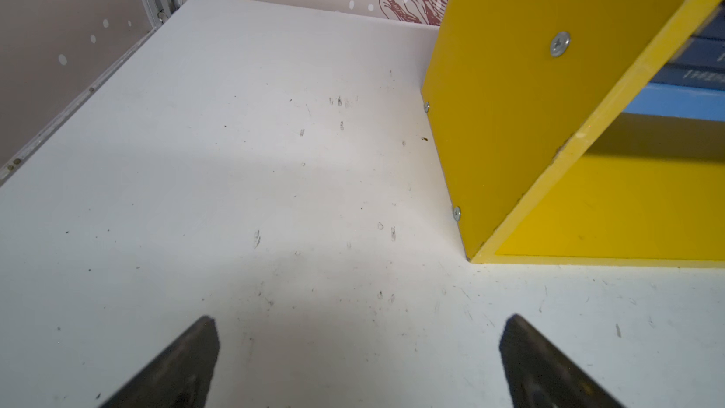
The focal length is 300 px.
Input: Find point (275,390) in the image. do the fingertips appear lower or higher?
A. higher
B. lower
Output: A
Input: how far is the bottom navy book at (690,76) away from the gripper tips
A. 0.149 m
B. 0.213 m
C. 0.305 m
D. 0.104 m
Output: A
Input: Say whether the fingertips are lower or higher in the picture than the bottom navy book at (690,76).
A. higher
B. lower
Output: B
